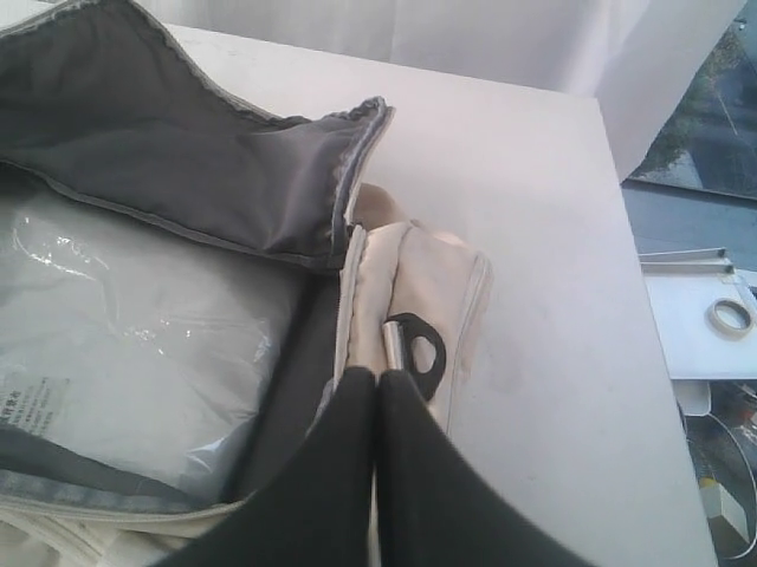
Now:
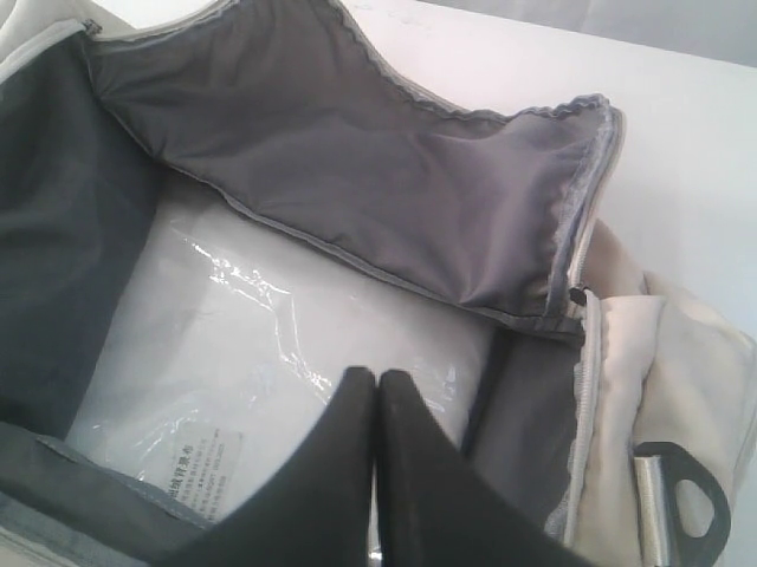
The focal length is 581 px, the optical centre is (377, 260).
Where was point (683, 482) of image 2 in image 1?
[417, 339]
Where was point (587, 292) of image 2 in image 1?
[357, 226]
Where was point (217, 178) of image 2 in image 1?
[38, 164]
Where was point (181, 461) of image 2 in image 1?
[8, 403]
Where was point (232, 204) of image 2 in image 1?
[54, 187]
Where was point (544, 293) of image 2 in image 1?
[329, 234]
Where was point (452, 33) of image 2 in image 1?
[274, 61]
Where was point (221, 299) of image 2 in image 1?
[47, 271]
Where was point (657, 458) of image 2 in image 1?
[395, 323]
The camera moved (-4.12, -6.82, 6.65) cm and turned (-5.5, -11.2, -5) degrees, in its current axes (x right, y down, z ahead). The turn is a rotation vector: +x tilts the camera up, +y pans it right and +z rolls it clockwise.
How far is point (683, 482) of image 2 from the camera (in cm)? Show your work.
In image 1: (417, 339)
Lens distortion: small
Corrected for the turn = (417, 339) rotated by (5.5, 11.2, 5) degrees = (528, 293)
Shift in y = 293 - 482 = -189 px
Pixels from centre = 293 - 260 = 33 px
Depth = (focal length · move down - pixels from centre · move ahead) / shift = (581 · (-6.82) - 33 · 6.65) / (-189) = (-3962.42 - 219.45) / (-189) = -4181.87 / (-189) = 22.1 cm
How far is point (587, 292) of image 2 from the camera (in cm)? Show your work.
In image 1: (357, 226)
Lens distortion: small
Corrected for the turn = (357, 226) rotated by (5.5, 11.2, 5) degrees = (477, 172)
Shift in y = 172 - 292 = -120 px
Pixels from centre = 172 - 260 = -88 px
Depth = (focal length · move down - pixels from centre · move ahead) / shift = (581 · (-6.82) - (-88) · 6.65) / (-120) = (-3962.42 - (-585.2)) / (-120) = -3377.22 / (-120) = 28.1 cm
